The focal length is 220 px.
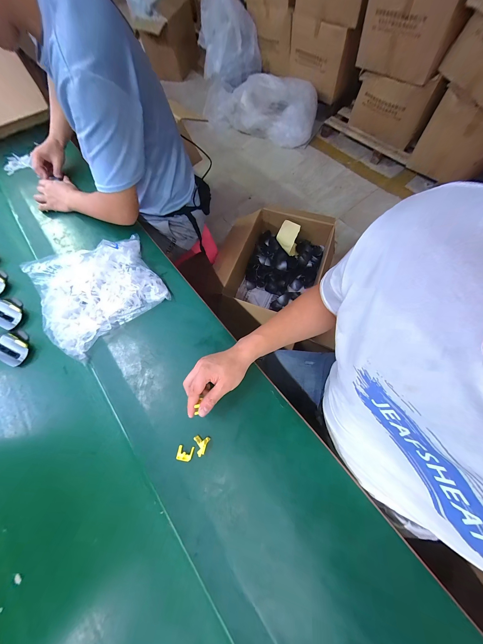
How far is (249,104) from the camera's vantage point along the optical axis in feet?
5.171

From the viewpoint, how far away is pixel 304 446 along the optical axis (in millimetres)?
424

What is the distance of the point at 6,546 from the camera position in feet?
1.340

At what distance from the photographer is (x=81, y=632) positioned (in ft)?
1.182

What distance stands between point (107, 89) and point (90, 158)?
13.0 centimetres

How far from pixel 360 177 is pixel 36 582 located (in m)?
2.163

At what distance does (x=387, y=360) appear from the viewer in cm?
25.0

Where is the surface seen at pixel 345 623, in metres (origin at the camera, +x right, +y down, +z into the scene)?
(0.161, 0.466, 0.338)

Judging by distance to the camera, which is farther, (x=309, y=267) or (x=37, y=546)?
(x=309, y=267)

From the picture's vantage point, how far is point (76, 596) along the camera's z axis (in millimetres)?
387

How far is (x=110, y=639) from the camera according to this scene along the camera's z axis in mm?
357

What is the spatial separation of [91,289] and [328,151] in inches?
73.42

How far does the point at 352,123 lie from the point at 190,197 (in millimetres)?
1357

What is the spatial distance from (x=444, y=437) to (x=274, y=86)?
2084mm

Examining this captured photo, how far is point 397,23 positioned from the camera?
89.2 cm

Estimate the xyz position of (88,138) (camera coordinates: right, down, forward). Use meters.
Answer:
(-0.321, -0.384, 0.458)

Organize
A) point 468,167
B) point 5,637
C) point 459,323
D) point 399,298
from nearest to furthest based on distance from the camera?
1. point 459,323
2. point 399,298
3. point 5,637
4. point 468,167

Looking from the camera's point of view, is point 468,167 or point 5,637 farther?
point 468,167

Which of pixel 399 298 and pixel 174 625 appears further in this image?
pixel 174 625

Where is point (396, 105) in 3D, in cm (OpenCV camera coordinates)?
(82.7, -115.2, 116.6)

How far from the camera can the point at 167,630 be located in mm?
375

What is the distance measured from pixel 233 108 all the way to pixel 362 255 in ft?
6.707

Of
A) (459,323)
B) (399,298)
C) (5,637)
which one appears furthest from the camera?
(5,637)
